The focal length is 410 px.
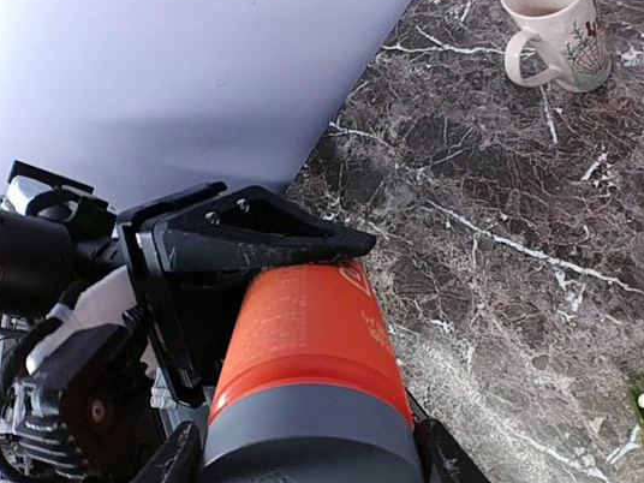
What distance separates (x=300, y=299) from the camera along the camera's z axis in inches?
4.61

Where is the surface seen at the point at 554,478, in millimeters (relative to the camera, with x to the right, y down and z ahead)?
(219, 222, 300)

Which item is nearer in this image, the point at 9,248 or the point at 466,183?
the point at 9,248

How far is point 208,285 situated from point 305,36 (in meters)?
0.578

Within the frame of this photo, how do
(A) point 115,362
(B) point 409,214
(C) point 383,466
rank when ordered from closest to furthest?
(C) point 383,466 < (A) point 115,362 < (B) point 409,214

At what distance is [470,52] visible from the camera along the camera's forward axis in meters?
0.502

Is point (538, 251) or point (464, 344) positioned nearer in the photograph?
point (538, 251)

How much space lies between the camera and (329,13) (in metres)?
0.618

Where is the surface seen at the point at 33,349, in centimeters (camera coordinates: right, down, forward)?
(-10.0, 3.8, 11.5)

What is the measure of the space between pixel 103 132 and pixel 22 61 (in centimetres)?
17.3

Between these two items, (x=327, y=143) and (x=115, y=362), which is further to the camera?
(x=327, y=143)

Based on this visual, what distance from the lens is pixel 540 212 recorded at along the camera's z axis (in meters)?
0.388

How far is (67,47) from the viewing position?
0.462 metres

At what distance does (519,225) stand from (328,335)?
0.370 metres

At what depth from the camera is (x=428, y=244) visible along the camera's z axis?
0.480 m

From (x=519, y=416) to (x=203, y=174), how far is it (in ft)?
1.940

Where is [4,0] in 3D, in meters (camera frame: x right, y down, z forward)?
(-0.431, -0.328, 0.375)

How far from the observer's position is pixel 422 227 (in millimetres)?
493

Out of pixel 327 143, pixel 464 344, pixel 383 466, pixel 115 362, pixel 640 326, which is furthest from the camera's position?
pixel 327 143

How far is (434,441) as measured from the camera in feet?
0.268

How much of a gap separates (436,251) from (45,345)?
42.2 cm

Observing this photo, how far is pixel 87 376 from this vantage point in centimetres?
10.9

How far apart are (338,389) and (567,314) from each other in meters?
0.352
